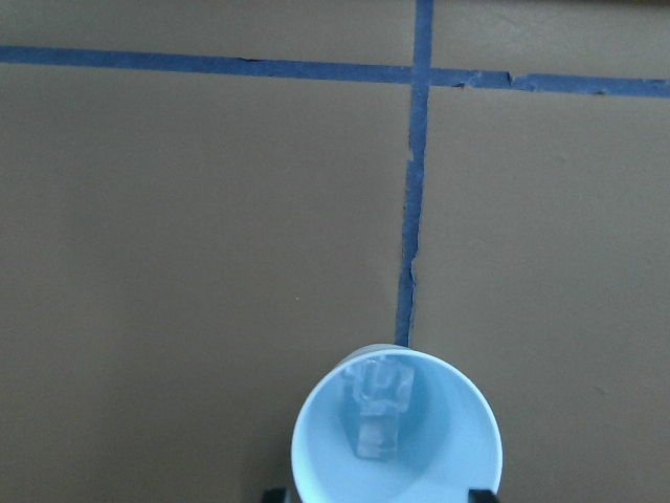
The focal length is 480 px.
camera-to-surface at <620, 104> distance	0.262 m
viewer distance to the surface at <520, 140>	0.263 m
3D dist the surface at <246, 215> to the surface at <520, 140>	0.155 m
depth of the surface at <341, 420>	0.250 m
